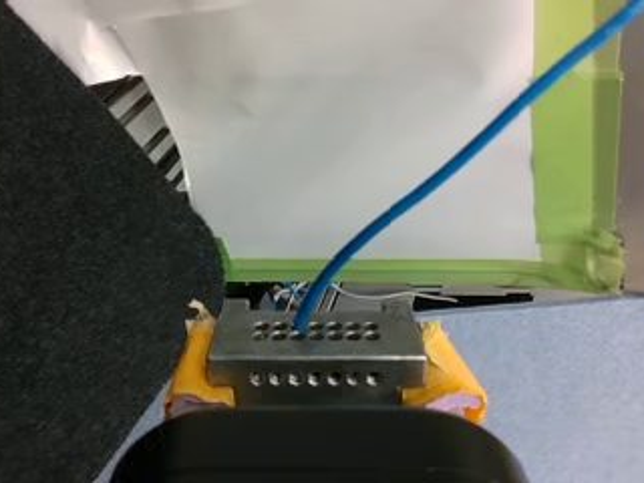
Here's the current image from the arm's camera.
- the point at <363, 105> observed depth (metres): 0.37
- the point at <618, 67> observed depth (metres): 0.31
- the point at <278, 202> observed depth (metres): 0.45
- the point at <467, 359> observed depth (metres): 0.44
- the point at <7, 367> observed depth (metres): 0.35
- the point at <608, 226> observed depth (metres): 0.37
